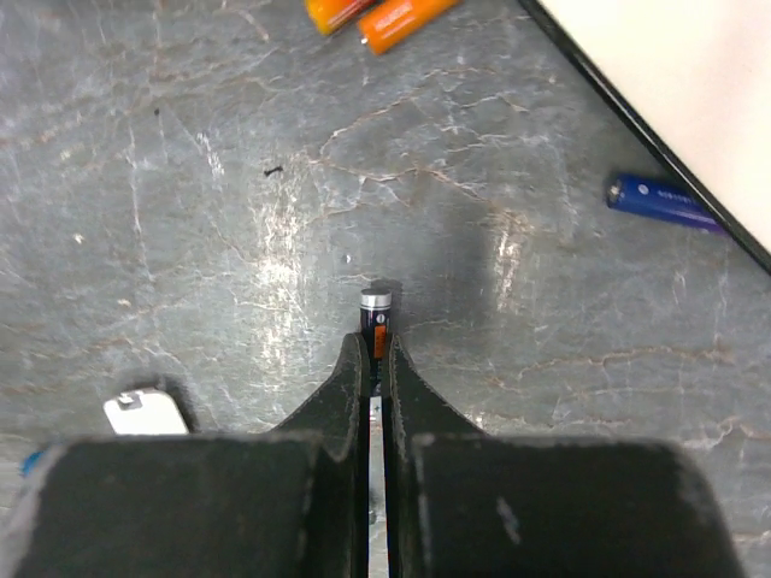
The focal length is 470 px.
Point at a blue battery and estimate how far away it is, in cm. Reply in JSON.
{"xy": [635, 195], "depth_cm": 12.7}
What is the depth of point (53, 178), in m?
0.155
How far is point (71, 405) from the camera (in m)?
0.177
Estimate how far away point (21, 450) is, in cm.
18.5
